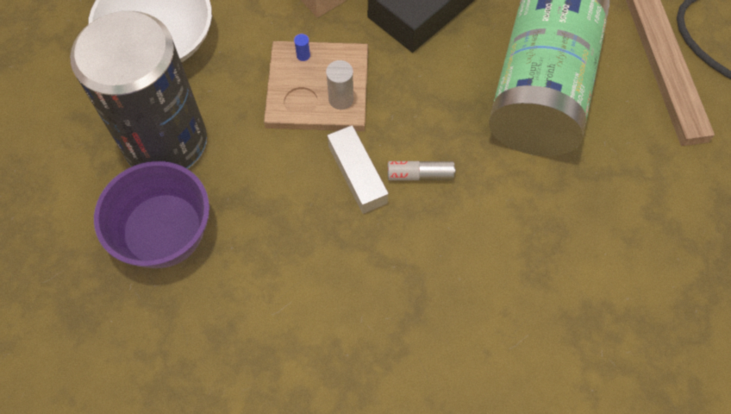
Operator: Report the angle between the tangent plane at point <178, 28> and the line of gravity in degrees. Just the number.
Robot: 90
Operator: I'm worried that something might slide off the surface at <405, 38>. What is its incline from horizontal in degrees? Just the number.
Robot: 90
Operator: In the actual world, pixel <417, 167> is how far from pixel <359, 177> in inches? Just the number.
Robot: 2
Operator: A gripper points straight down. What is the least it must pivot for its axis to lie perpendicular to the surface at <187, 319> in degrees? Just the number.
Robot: 0
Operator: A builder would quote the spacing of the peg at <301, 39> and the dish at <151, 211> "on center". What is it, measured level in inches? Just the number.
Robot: 7
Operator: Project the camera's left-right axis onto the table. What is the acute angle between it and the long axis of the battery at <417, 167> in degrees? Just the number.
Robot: 0
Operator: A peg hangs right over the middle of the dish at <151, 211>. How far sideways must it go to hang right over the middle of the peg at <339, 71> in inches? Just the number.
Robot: 7
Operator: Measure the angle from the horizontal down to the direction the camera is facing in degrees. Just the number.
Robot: 65
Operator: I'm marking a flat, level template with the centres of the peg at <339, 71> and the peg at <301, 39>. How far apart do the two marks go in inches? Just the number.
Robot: 2
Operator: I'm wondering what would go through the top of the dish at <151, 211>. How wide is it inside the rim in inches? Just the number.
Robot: 3
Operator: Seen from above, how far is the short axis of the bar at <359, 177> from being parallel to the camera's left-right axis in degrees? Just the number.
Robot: 25
